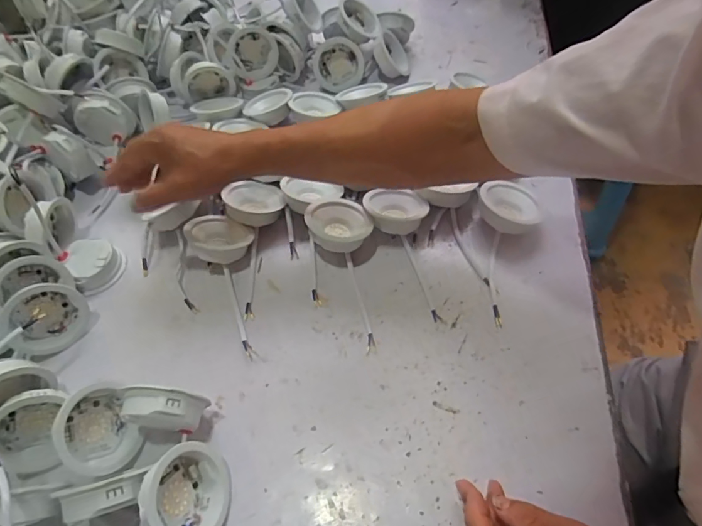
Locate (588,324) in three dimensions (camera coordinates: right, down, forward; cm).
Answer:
(22.5, 5.8, 42.3)

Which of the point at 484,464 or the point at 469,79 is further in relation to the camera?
the point at 469,79

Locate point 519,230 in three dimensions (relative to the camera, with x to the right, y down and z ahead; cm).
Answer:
(17.8, -3.5, 47.1)

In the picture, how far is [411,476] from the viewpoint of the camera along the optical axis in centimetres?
36.1

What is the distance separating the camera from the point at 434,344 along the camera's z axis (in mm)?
424

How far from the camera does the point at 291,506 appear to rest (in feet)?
1.162

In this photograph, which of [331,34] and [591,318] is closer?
[591,318]

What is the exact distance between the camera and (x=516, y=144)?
0.329 metres

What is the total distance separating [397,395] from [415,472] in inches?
2.55

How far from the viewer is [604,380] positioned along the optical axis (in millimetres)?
392

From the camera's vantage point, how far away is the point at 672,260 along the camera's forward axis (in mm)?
1310

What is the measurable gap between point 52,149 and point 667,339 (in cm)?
141.3

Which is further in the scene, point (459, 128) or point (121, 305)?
point (121, 305)

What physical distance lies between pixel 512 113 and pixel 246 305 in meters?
0.303

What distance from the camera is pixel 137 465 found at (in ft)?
1.253

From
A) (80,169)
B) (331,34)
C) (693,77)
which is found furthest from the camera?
(331,34)

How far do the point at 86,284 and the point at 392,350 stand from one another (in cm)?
33.2

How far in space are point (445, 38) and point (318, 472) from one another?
66.0cm

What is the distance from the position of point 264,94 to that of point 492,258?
39.8 cm

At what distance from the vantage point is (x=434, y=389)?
40.0cm

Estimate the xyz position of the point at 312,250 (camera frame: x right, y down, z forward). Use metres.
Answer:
(-0.043, -0.014, 0.496)

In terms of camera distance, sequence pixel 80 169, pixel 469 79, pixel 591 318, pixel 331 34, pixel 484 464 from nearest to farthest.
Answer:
pixel 484 464 → pixel 591 318 → pixel 80 169 → pixel 469 79 → pixel 331 34

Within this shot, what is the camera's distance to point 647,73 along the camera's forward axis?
248 mm
